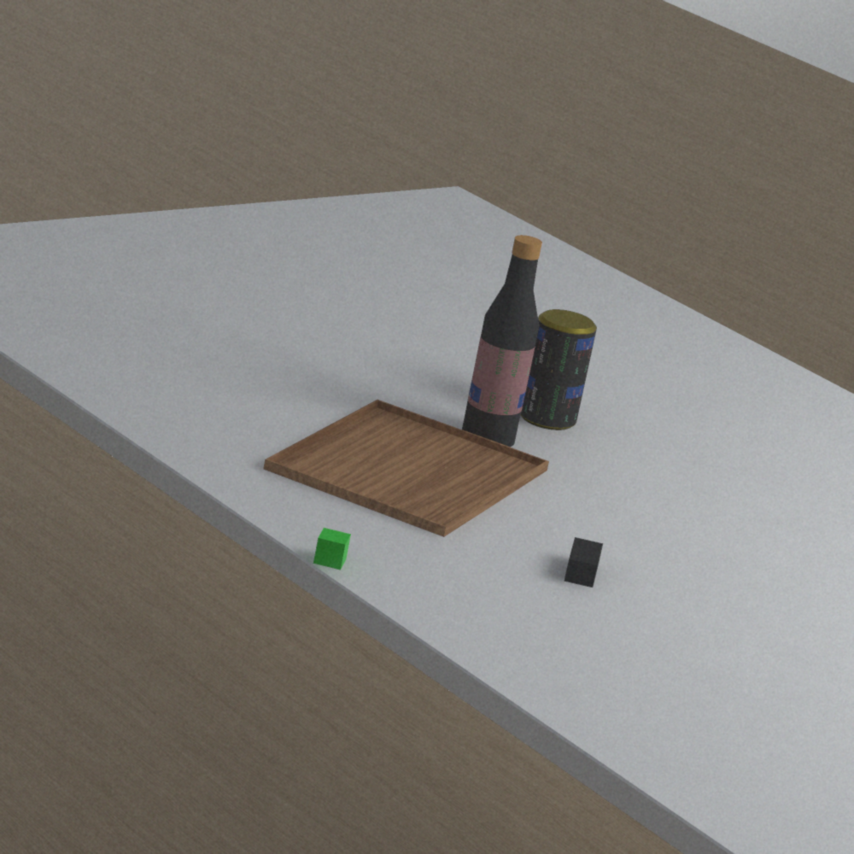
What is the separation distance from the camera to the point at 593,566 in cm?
303.8

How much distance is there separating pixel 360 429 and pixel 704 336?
26.19 inches

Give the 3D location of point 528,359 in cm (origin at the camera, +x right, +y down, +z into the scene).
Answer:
(10.9, -7.2, 331.7)

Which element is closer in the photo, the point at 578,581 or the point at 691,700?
the point at 691,700

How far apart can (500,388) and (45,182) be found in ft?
10.736

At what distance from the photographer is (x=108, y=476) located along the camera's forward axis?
5081 mm

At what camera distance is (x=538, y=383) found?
11.182ft

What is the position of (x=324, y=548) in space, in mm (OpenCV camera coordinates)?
(-99, 117, 2971)

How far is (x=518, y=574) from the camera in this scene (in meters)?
3.044

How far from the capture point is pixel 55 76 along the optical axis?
7.164 metres

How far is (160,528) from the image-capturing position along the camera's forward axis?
16.164ft

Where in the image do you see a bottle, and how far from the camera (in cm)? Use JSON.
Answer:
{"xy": [505, 350], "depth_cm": 330.0}

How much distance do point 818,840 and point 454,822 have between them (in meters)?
1.604

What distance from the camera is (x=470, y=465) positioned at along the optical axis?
327.6 centimetres

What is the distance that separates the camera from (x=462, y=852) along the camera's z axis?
413.3 cm

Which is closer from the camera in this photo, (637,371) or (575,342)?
(575,342)

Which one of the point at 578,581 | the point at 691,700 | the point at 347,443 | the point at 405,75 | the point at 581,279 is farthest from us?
the point at 405,75

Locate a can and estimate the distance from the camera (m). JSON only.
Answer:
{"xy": [558, 369], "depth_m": 3.395}

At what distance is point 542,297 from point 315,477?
772 mm
